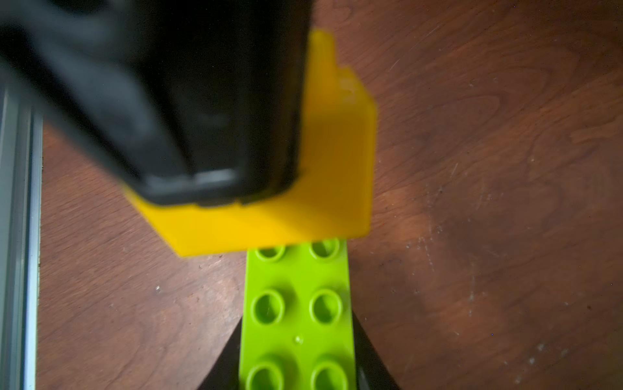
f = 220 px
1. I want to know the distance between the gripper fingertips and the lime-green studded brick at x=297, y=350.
3.5 centimeters
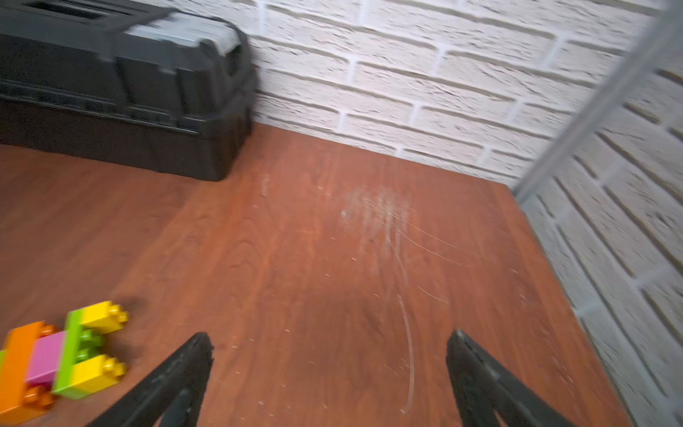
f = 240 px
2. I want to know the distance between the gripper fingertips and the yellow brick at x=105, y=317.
25.2 centimeters
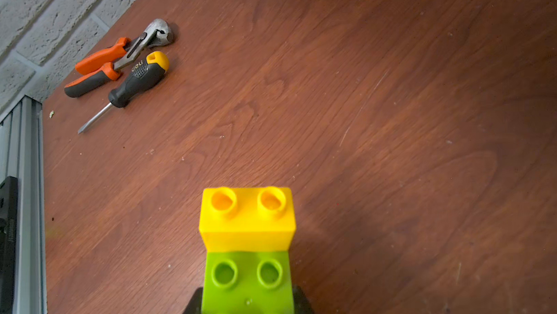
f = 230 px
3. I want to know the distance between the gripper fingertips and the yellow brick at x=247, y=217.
3.8 centimeters
